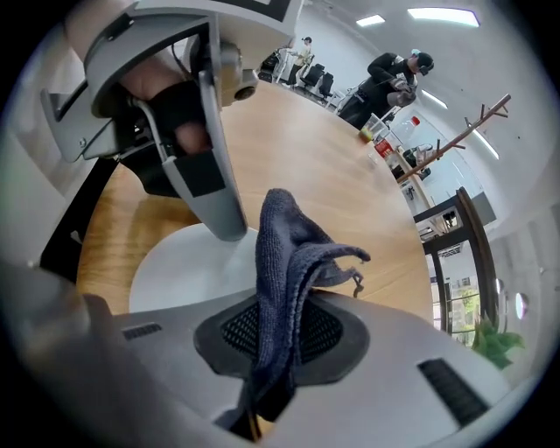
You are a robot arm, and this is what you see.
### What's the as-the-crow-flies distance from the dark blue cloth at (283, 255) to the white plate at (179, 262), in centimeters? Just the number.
8.4

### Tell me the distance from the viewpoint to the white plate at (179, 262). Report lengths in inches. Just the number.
3.5

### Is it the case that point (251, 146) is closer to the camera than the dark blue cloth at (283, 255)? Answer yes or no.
No

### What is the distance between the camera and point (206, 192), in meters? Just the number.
0.062

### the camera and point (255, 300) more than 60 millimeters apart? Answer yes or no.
Yes

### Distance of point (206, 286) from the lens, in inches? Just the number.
3.7

